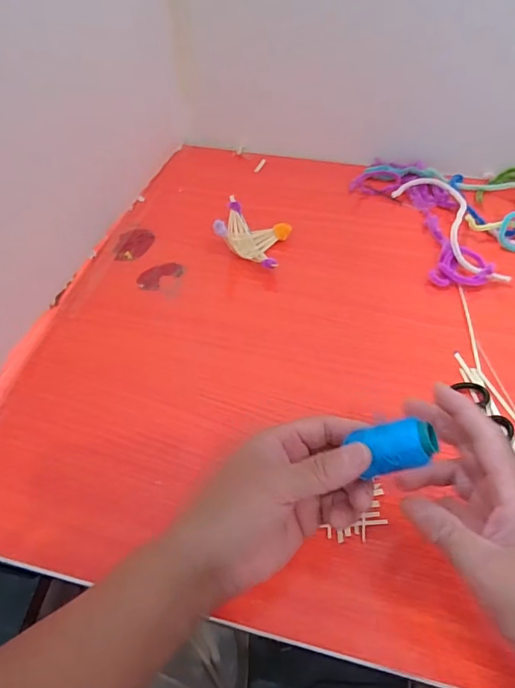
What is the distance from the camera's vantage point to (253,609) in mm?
327

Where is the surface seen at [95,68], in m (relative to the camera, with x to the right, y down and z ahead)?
(-0.198, -0.335, 0.559)

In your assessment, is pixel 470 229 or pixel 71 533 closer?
pixel 71 533

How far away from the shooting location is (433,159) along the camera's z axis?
651 mm

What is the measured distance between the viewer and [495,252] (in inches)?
22.07

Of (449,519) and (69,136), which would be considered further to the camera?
(69,136)

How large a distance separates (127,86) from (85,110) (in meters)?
0.080

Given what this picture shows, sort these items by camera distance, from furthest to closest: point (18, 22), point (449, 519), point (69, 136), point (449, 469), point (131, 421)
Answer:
point (69, 136) > point (18, 22) > point (131, 421) > point (449, 469) > point (449, 519)

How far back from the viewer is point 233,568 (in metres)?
0.263

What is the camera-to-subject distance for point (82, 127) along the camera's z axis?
21.89 inches

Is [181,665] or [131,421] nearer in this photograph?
[131,421]

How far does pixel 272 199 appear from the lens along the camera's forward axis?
0.630 m

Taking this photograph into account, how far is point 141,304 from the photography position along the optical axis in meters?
0.515

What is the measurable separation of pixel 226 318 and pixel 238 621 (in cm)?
28.6

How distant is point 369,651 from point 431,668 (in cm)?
4.1

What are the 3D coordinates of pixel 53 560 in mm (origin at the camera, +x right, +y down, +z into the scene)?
(-158, 166, 355)

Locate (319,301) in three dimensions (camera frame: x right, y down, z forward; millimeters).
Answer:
(68, -47, 509)

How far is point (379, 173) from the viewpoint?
63.3 centimetres

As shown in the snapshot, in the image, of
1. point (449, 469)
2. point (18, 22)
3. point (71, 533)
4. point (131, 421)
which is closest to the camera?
point (449, 469)

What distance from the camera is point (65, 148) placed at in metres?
0.537

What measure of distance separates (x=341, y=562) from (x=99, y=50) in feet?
2.024

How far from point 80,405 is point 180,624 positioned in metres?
0.242

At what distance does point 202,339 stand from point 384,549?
0.260 m
